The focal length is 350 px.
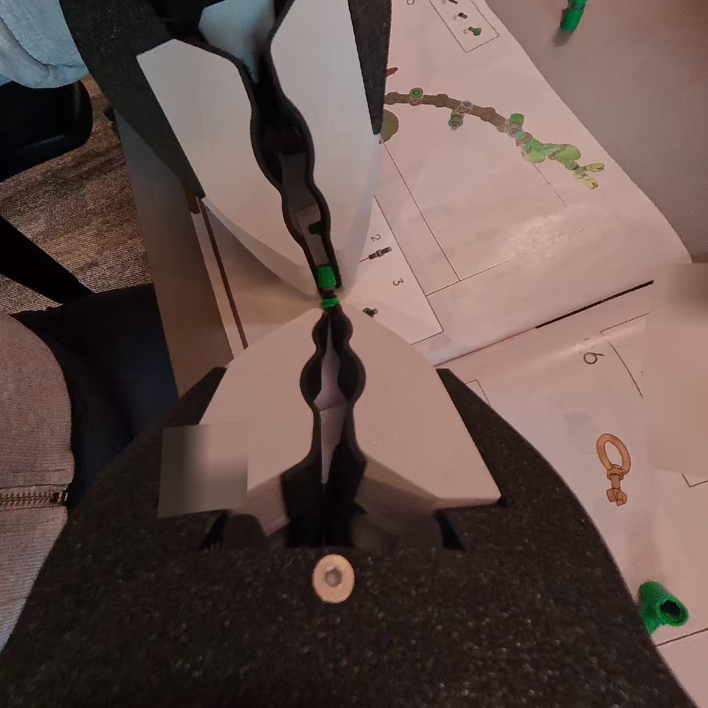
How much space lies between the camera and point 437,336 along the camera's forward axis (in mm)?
138

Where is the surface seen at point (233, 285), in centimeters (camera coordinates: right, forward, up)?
(-5.5, 15.3, 3.2)

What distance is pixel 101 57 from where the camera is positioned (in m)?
0.09

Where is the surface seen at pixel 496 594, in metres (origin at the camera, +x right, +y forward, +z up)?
(0.019, 0.051, -0.033)

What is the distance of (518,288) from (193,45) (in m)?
0.13

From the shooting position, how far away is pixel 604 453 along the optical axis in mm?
122

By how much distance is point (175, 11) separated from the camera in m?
0.09

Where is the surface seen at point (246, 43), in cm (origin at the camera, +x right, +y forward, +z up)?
(-3.7, 11.2, 10.7)

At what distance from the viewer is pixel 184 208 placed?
0.544ft

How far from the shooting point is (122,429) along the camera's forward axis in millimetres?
273

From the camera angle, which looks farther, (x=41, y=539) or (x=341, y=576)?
(x=41, y=539)

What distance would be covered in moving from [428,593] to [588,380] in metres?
0.11

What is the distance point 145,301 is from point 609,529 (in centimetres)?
35.9

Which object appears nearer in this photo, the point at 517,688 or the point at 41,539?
the point at 517,688

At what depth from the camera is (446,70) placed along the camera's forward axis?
6.48 inches

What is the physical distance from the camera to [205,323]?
0.15 metres

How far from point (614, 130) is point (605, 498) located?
0.480 ft

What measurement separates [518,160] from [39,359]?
29.8 cm

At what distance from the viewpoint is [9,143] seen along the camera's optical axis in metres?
0.20

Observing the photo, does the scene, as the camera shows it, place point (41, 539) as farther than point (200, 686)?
Yes

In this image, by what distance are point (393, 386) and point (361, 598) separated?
0.160 feet
